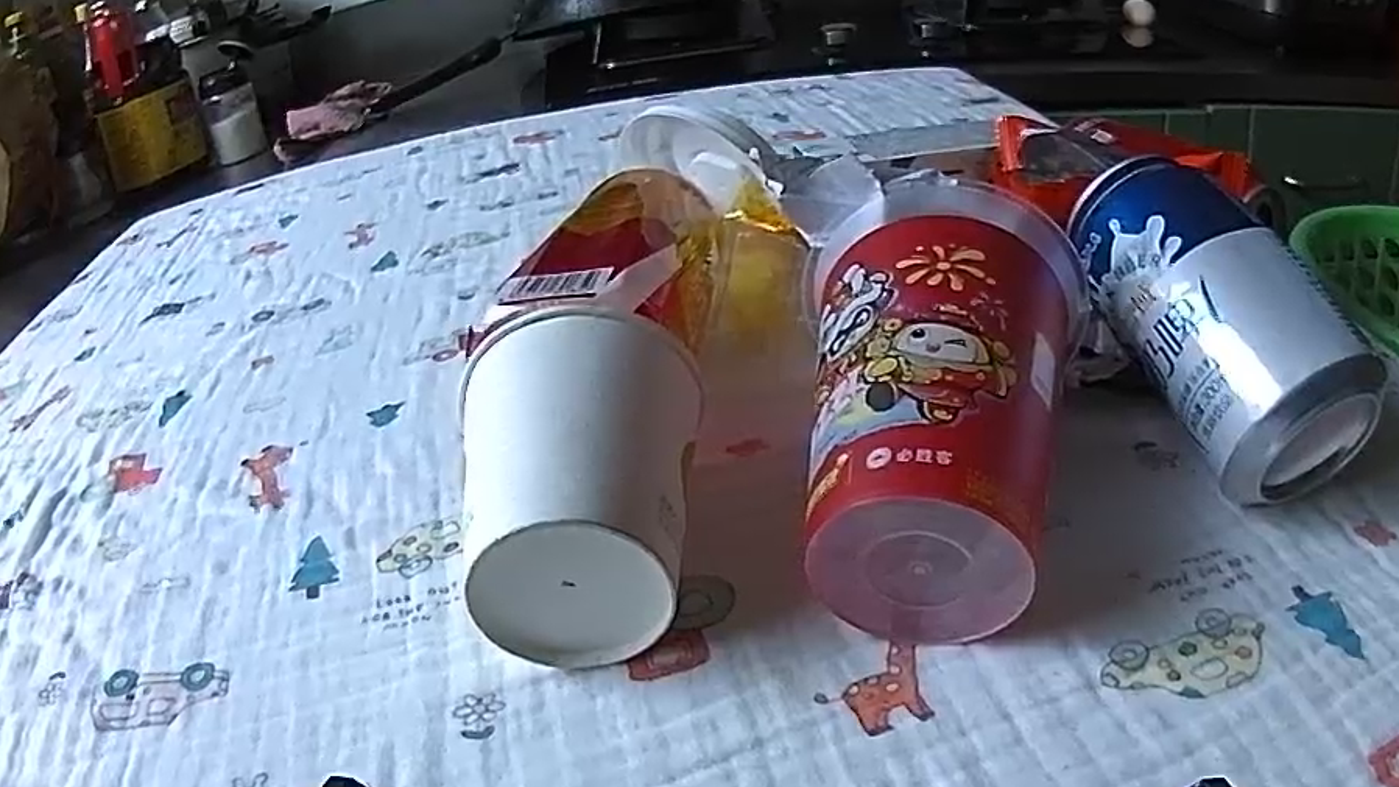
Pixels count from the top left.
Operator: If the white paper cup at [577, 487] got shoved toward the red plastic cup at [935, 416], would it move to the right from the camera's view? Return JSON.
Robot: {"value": "yes"}
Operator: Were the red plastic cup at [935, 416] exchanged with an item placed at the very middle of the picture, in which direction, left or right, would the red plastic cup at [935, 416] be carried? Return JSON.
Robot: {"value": "left"}
